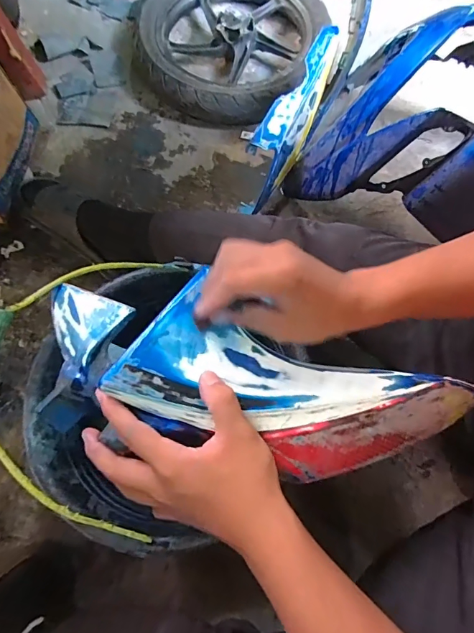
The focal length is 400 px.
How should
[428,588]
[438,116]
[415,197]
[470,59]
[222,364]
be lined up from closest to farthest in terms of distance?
[222,364] → [428,588] → [438,116] → [415,197] → [470,59]

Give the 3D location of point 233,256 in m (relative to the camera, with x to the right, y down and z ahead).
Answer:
(-0.001, -0.049, 0.324)

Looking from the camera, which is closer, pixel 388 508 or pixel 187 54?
pixel 388 508

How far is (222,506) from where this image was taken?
0.299 m

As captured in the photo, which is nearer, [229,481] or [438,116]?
[229,481]

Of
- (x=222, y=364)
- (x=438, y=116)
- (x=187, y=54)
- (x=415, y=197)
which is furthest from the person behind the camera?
(x=187, y=54)

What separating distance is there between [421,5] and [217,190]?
85.1 cm

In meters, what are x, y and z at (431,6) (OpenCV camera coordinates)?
(0.558, -0.890, 1.038)

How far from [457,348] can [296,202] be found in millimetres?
493

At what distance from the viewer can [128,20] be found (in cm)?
104.8

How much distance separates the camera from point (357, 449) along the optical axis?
0.347 meters

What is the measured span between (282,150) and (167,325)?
21.75 inches

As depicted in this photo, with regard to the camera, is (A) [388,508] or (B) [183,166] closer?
(A) [388,508]

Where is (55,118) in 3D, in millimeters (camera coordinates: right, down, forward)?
(-416, -464, 953)

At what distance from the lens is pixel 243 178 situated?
901 millimetres

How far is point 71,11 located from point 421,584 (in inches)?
55.36

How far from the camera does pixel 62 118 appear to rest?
958 millimetres

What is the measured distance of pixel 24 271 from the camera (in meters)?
0.836

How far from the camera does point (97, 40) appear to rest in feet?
3.368

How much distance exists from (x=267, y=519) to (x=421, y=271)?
0.238m

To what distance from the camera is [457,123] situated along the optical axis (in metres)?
0.557

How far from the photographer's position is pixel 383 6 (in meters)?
1.031

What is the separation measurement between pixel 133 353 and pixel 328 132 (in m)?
0.592
